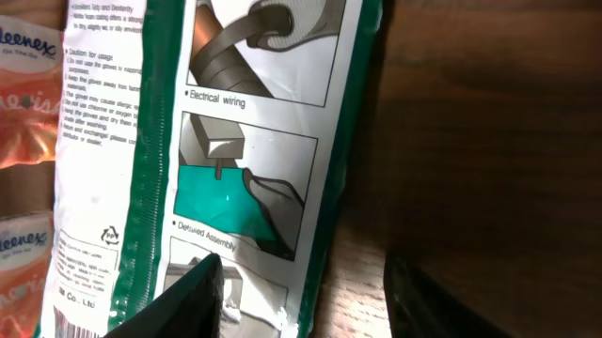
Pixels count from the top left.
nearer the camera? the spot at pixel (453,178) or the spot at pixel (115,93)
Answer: spot at pixel (453,178)
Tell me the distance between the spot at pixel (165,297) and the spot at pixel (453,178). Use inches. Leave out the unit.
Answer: 3.2
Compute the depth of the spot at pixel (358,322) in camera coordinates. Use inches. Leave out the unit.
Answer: 4.2
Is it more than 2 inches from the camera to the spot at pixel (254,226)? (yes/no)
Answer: Yes
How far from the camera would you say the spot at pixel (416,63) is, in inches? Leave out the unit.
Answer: 3.6
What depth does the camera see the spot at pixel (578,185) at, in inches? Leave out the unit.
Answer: 3.0
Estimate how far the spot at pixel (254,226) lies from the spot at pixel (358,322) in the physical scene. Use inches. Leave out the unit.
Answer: 2.0
